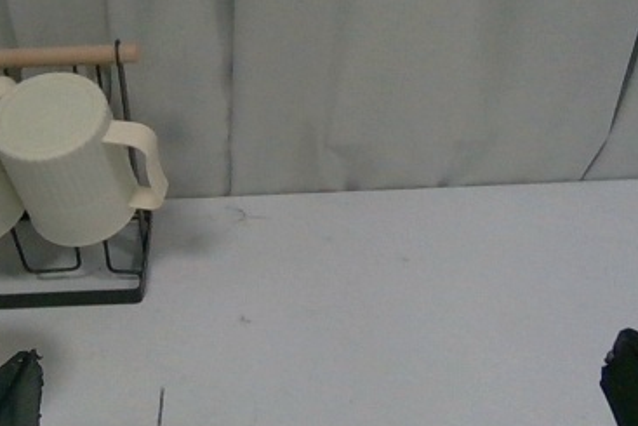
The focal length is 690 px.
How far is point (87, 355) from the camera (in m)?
0.471
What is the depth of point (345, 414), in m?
0.422
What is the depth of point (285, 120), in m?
0.590
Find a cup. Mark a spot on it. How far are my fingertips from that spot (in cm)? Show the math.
Where the fingertips would meet: at (293, 355), depth ≈ 10.0 cm
Cup: at (58, 139), depth ≈ 42.1 cm
Forward = object depth - fingertip depth = 42.1 - 10.0 = 32.1 cm
Right of the fingertips ≈ -11.8 cm
Down from the fingertips ≈ -5.9 cm
Total distance = √(forward² + right² + down²) = √(32.1² + (-11.8)² + (-5.9)²) = 34.7 cm
